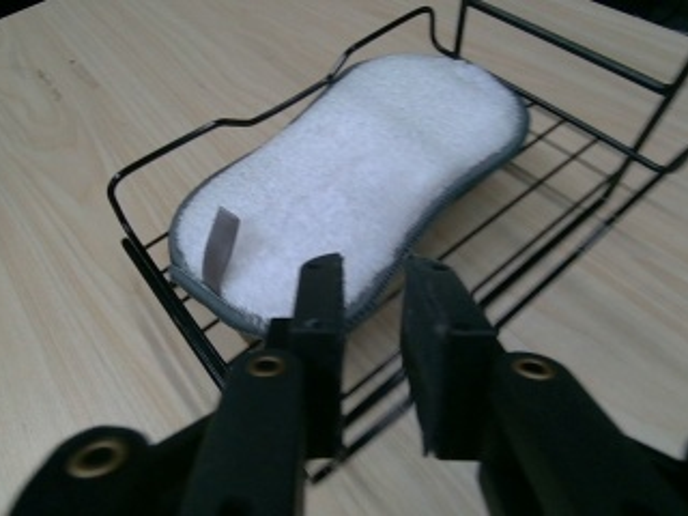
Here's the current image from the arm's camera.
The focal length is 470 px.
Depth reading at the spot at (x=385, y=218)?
About 18 cm
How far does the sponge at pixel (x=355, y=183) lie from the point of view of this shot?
About 18 cm
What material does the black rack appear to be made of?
Metal wire
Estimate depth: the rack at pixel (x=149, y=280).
About 18 cm
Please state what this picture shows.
The picture shows a white fabric pad with dark grey edging resting on a black wire rack, with a black gripper in the foreground.
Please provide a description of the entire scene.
A black wire rack stands on a light surface with a wood-grain pattern, and a white, fuzzy pad with dark grey trim and a small grey tag lies on it. The two dark jaws of a gripper extend into view from the bottom of the photo.
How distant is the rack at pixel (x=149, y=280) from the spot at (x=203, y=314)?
About 4 cm
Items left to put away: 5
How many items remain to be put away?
There are 5 items left to put away.
